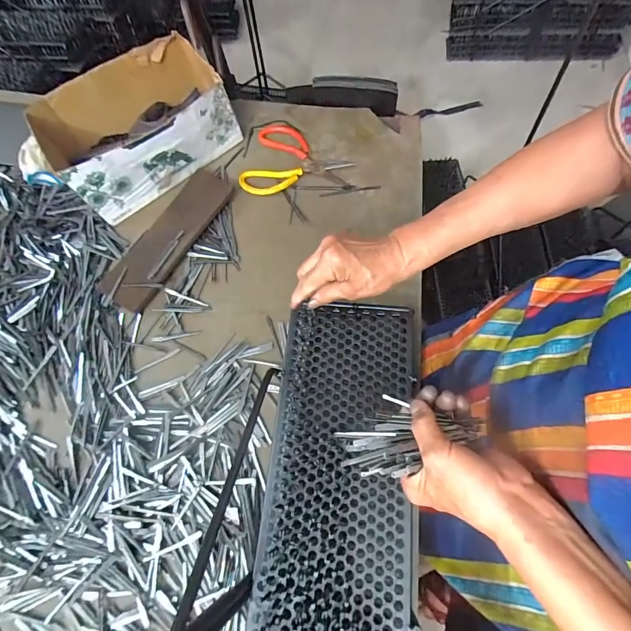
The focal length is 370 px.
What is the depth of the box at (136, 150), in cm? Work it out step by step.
Edge pixels: (25, 179), (206, 60)
Real span ≈ 37.2 cm
Span in the image = sqrt((206 - 25)^2 + (179 - 60)^2) = 217 px
Depth = focal length * real span / span in the image = 370 * 37.2 / 217 = 63.4 cm
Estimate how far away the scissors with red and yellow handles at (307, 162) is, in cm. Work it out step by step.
Edge pixels: (238, 177), (354, 164)
Real span ≈ 20.2 cm
Span in the image = sqrt((354 - 238)^2 + (177 - 164)^2) = 117 px
Depth = focal length * real span / span in the image = 370 * 20.2 / 117 = 63.9 cm
